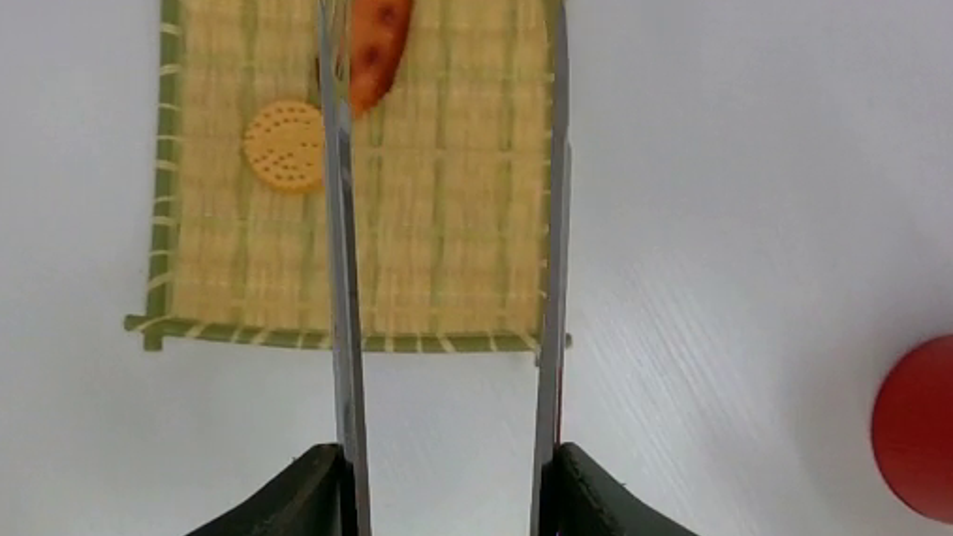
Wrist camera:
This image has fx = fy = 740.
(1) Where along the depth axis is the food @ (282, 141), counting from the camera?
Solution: ~0.376 m
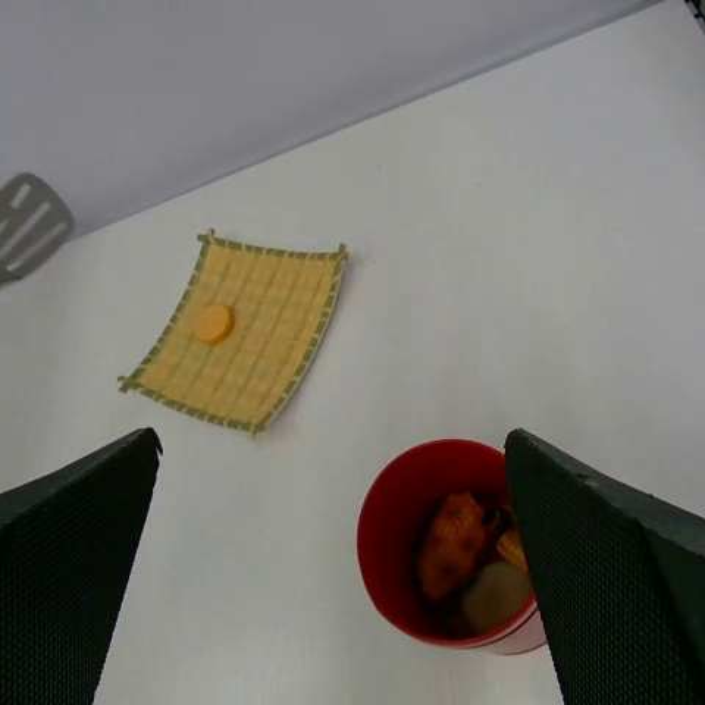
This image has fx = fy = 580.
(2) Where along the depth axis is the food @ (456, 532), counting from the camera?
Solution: ~0.392 m
